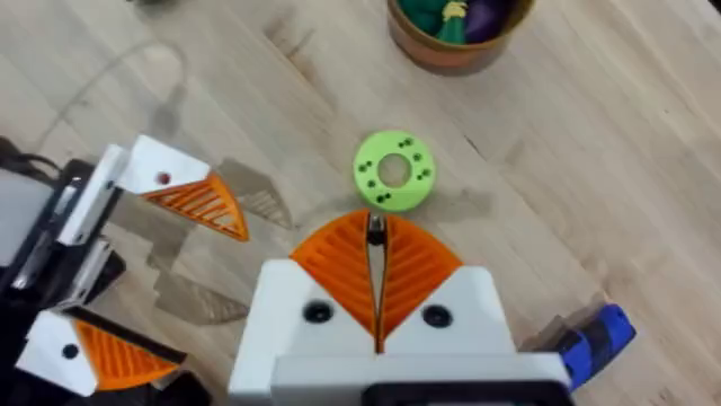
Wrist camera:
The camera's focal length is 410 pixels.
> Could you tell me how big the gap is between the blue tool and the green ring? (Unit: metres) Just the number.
0.22
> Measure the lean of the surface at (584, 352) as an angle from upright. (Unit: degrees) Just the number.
79
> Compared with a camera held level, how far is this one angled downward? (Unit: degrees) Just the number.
86
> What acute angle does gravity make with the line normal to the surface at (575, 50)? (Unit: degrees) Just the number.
0
